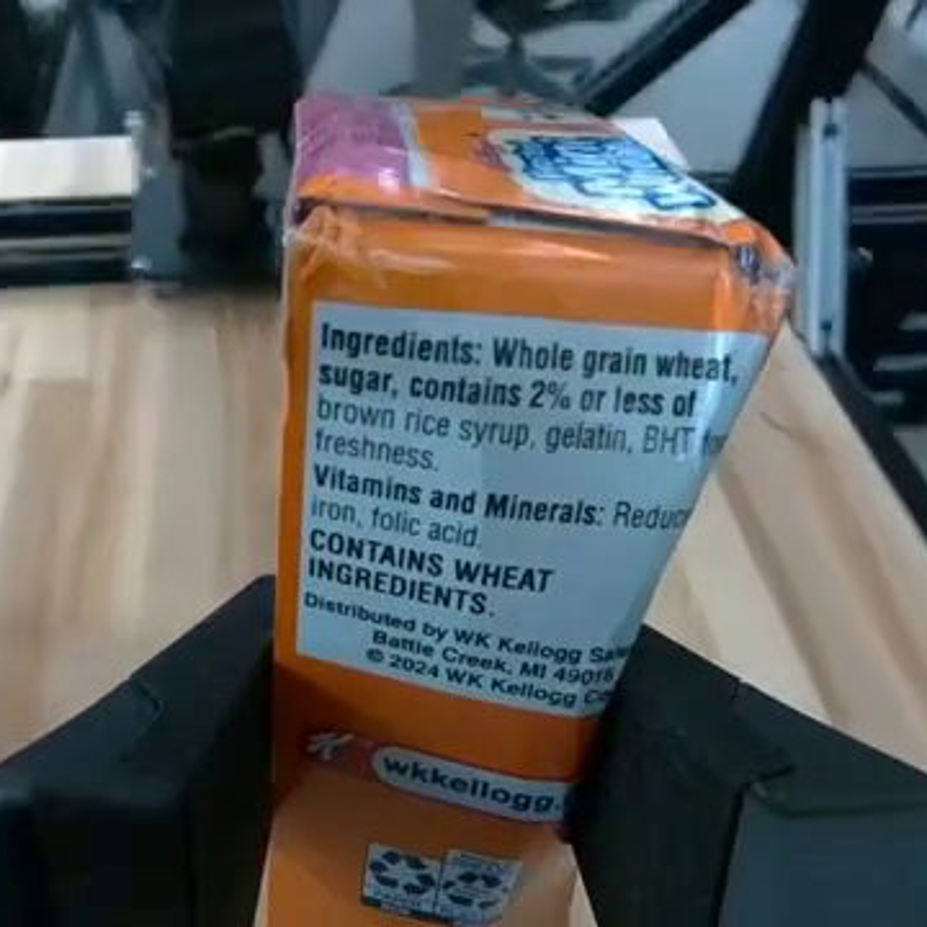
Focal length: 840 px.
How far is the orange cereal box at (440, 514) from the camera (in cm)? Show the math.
True size: about 3.4 cm
Opposite edges: (280, 510), (686, 522)
Size in the image = sqrt((686 - 280)^2 + (522 - 510)^2) = 406 px
Distance = focal length * true size / size in the image = 840 * 3.4 / 406 = 7.0 cm
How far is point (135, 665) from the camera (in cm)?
38.6
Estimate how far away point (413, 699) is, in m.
0.078
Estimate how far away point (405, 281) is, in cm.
6.1
